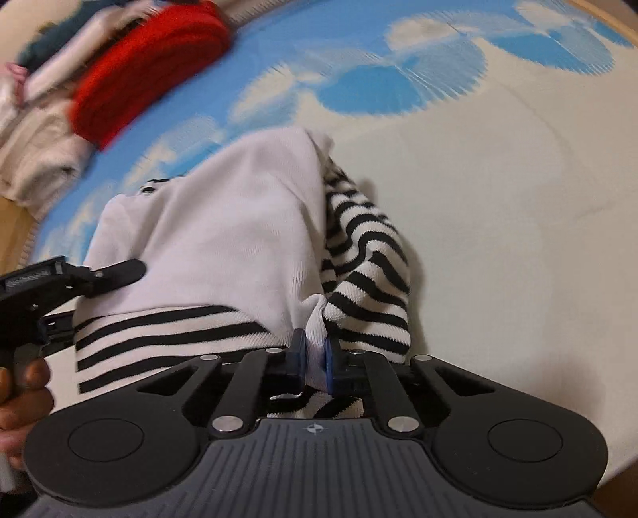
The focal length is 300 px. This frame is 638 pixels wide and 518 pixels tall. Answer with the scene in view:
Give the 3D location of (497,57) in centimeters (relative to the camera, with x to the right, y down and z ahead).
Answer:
(25.6, -29.4, 28.5)

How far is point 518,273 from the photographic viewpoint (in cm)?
18.5

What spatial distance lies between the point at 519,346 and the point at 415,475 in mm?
174

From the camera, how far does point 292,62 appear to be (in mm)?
483

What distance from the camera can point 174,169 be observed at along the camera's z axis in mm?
471

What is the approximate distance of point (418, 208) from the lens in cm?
24.4

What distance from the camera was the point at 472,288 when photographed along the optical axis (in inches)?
7.78

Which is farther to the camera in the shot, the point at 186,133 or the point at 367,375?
the point at 186,133

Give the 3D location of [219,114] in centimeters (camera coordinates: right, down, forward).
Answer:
(-18.7, -28.8, 49.7)

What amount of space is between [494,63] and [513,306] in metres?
0.34

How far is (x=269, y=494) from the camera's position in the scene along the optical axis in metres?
0.04

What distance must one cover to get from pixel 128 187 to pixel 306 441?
2.206 ft

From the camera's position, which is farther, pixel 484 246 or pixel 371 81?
pixel 371 81

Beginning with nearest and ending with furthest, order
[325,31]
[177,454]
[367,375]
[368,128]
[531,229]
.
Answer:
[177,454], [367,375], [531,229], [368,128], [325,31]

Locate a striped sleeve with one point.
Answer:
[367, 255]

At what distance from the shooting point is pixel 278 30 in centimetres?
64.3

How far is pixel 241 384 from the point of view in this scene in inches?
2.89

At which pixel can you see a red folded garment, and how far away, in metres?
[152,67], 0.642 metres

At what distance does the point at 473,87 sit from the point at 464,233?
213 millimetres
